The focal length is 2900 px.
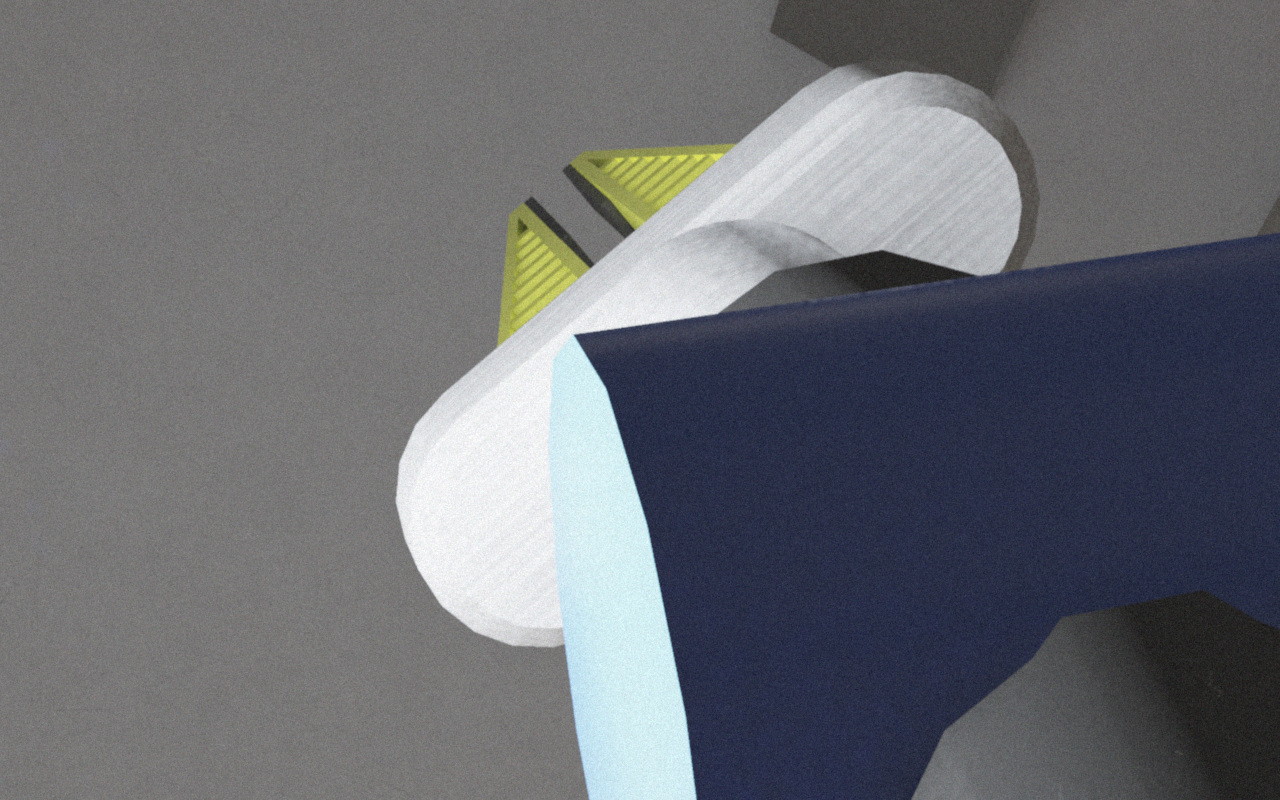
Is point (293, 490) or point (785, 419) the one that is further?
point (293, 490)

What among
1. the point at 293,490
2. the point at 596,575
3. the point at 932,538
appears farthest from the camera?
the point at 293,490

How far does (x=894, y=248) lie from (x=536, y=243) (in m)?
0.123

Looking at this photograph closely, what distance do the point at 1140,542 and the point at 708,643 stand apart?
4.5cm

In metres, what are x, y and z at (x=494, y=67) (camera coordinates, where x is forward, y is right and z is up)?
(2.047, -0.103, 0.235)

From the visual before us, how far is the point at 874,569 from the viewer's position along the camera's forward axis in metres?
0.286

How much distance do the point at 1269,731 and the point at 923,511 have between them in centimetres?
4.0

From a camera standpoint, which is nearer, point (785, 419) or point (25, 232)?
point (785, 419)

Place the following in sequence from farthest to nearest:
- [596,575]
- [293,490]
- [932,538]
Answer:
[293,490] → [596,575] → [932,538]

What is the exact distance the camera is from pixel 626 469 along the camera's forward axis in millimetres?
293

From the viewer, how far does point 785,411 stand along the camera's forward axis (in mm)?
296

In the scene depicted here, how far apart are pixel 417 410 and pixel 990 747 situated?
168.1cm

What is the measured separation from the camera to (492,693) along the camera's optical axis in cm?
188.6

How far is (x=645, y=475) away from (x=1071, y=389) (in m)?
0.046

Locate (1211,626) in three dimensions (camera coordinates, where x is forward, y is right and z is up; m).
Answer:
(0.284, 0.056, -0.022)

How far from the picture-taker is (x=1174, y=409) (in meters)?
0.297

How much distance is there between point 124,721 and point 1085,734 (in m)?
1.634

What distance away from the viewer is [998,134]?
0.467 meters

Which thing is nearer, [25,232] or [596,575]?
[596,575]

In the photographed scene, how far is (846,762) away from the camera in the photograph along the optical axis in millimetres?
282

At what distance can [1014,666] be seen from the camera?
284 millimetres

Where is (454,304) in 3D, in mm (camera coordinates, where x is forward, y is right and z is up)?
(1980, -127, 65)

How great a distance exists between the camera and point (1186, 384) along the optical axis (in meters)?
0.300
